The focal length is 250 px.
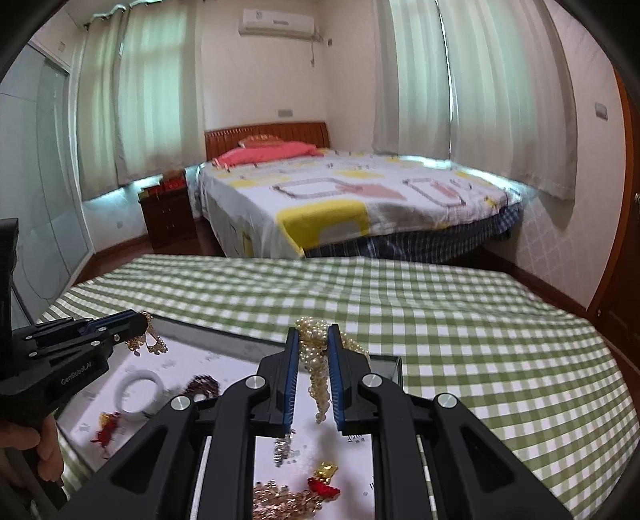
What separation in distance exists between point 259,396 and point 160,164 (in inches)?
97.17

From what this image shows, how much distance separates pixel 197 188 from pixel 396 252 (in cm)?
207.1

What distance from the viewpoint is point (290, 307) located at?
0.32 meters

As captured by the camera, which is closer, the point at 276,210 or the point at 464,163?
the point at 276,210

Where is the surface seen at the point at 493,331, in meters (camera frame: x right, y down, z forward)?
(0.242, 0.076, 0.255)

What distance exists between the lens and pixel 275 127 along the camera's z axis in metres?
2.25

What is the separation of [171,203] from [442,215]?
6.535 ft

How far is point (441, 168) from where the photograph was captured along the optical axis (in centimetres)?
128.8

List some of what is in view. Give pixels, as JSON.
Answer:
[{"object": "pearl strand", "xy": [318, 368]}]

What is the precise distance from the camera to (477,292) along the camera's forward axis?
364mm

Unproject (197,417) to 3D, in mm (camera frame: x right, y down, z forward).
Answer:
(-35, 44, 60)

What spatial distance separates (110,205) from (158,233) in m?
0.71

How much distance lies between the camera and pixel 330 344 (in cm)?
10.5

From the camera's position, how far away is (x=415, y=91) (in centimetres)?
127.5

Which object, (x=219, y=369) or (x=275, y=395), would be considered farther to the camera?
(x=219, y=369)

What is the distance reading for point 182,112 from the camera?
5.470 feet

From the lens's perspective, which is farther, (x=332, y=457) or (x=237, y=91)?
(x=237, y=91)

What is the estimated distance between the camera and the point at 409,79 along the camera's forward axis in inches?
49.32
